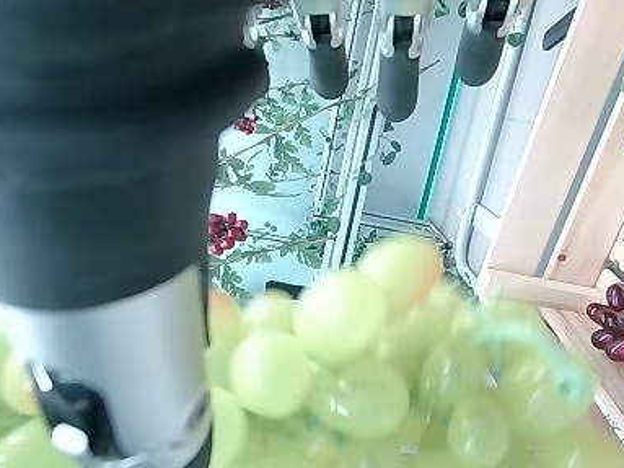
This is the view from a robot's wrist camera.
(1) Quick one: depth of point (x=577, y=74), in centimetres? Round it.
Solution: 46 cm
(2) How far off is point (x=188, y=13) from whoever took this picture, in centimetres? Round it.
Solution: 5 cm
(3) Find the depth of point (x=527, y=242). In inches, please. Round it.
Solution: 21 in
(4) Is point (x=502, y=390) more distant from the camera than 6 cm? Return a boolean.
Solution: true
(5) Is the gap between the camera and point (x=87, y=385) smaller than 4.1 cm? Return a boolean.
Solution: false
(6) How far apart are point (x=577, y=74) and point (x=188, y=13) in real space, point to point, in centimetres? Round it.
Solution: 50 cm
